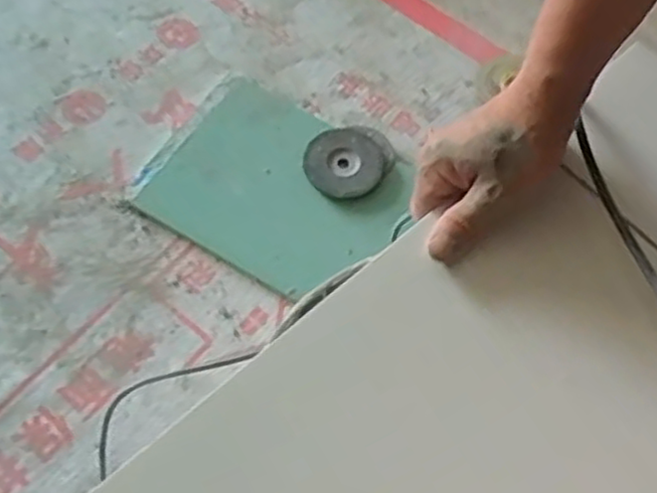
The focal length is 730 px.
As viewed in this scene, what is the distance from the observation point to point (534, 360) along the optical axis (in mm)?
456

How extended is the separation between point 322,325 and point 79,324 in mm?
477

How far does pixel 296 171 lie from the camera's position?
3.022ft

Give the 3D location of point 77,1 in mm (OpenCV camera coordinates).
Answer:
(-343, -336, 1024)

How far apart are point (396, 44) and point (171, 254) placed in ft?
1.431

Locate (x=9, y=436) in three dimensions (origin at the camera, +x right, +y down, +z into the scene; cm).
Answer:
(-32.7, 19.5, 77.1)

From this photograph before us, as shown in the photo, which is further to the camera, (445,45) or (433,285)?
(445,45)

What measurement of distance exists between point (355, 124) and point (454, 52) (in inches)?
7.39

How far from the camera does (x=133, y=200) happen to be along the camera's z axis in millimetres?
896

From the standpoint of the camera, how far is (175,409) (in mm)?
794

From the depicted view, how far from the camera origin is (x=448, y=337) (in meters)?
0.450

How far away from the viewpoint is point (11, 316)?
832 mm

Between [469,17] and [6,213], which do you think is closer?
[6,213]

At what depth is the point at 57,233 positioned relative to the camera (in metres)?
0.881

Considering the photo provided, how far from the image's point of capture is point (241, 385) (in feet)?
1.374

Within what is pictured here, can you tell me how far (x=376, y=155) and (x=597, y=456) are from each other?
55.5cm

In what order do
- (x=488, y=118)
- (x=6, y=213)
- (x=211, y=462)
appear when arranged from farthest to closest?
(x=6, y=213), (x=488, y=118), (x=211, y=462)

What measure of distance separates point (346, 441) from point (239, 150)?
1.868ft

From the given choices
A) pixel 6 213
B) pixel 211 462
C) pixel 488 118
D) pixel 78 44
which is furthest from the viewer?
pixel 78 44

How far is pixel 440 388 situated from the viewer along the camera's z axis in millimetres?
443

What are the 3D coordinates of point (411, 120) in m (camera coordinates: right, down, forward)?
(0.112, -0.170, 0.987)

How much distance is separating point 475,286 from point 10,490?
1.787 ft

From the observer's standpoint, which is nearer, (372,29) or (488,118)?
(488,118)
